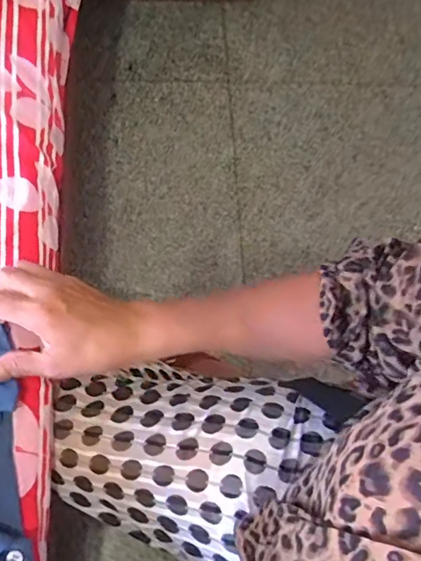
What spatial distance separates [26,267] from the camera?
0.408 metres

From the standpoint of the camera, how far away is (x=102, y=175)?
0.985 m

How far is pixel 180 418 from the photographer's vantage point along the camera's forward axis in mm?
450

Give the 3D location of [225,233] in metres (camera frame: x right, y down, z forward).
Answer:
(0.019, -0.090, 1.010)

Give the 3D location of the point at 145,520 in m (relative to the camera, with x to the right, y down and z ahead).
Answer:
(-0.064, 0.226, 0.448)

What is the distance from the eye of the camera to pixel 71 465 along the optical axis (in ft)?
1.436

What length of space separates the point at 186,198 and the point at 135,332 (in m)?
0.669

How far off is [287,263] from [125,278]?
32.9 centimetres

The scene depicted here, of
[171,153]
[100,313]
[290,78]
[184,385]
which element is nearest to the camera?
[100,313]

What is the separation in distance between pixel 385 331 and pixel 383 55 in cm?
108.0

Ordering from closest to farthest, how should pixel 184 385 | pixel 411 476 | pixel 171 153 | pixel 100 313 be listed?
pixel 411 476
pixel 100 313
pixel 184 385
pixel 171 153

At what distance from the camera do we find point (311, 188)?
1.106m

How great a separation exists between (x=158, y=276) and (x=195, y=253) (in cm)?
8.9

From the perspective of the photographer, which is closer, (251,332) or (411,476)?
(411,476)

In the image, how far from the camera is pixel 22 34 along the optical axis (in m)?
0.512

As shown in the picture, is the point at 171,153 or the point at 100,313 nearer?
the point at 100,313

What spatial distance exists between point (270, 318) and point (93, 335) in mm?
150

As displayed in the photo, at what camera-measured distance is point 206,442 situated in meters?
0.441

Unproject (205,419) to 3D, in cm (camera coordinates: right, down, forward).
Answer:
(-0.9, 12.9, 45.2)

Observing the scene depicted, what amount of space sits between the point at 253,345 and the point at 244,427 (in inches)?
3.15

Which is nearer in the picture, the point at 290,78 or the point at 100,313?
the point at 100,313

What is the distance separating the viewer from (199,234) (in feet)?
3.271

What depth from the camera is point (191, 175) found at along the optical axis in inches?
41.19
